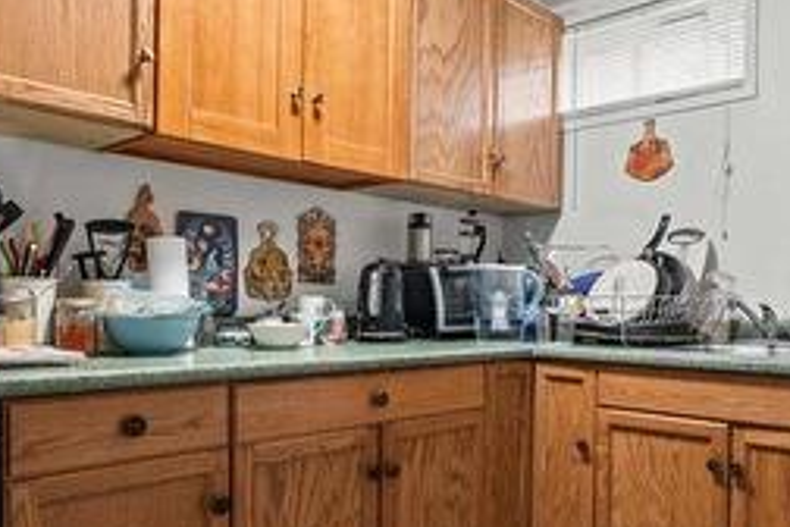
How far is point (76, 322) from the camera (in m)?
1.555
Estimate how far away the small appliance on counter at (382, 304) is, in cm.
216.6
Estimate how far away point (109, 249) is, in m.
1.762
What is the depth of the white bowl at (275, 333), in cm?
179.9
